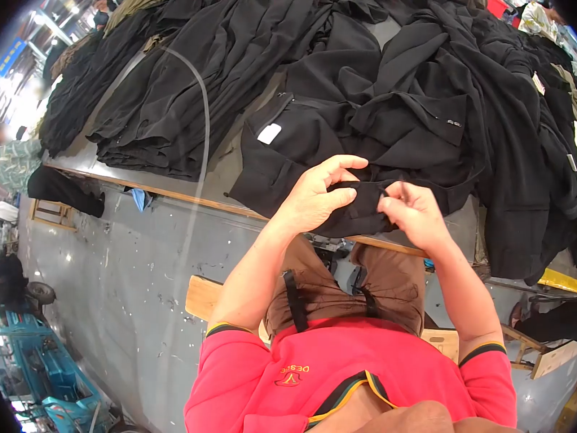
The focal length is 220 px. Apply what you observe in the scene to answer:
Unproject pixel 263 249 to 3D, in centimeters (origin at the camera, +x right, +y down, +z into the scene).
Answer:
(-3.2, 4.1, 27.7)

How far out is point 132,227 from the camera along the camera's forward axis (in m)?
1.366

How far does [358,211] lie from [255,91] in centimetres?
31.3

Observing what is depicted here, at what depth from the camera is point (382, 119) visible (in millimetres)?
285

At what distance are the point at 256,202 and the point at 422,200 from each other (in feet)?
0.748

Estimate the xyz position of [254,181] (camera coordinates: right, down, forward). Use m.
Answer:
(-0.049, -0.050, 0.316)

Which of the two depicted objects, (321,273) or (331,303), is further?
(321,273)

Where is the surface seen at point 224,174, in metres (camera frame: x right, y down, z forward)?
(-0.111, -0.073, 0.366)

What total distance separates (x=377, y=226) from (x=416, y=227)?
55 mm

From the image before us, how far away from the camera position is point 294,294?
47.0cm

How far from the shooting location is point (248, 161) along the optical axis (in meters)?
0.316

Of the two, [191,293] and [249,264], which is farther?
[191,293]

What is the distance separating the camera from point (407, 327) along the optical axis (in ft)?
1.242

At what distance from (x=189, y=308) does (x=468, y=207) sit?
768 millimetres

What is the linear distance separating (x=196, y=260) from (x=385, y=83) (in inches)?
49.58

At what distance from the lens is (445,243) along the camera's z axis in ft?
0.742

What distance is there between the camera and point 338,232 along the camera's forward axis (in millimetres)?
291

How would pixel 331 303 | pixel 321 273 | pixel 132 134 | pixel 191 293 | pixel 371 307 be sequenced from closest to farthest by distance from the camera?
pixel 132 134 → pixel 371 307 → pixel 331 303 → pixel 321 273 → pixel 191 293

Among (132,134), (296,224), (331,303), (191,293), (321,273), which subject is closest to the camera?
(296,224)

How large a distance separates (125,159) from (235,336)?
1.376 ft

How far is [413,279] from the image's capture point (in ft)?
1.479

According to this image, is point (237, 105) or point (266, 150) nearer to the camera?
point (266, 150)

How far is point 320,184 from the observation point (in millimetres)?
258
